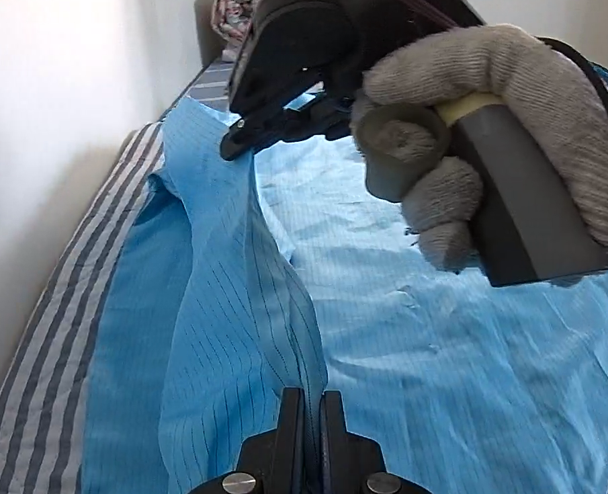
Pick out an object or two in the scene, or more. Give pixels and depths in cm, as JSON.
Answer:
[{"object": "large light-blue pinstriped garment", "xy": [441, 335], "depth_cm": 30.5}, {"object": "bed", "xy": [37, 357], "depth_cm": 29.2}]

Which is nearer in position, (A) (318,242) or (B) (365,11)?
(B) (365,11)

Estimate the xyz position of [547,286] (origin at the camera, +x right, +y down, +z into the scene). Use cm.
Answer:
(23.2, 3.2, 34.6)

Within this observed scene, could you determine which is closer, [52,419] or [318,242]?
[52,419]

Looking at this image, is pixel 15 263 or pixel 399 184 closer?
pixel 399 184

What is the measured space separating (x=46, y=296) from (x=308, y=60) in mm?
333

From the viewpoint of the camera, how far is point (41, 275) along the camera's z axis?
0.378 meters

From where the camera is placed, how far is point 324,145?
0.589m

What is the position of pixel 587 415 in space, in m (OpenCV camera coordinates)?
(0.211, 0.117, 0.235)

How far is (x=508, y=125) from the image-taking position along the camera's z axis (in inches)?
5.53

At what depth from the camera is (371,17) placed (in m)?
0.149

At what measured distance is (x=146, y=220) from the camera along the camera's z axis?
1.428 feet

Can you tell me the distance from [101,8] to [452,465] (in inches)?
27.57

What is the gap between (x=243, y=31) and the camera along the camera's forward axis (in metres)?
1.165

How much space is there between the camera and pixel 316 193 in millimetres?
476

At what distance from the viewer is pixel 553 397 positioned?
9.90 inches

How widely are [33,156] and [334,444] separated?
43.6cm

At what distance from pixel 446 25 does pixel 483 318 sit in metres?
0.243
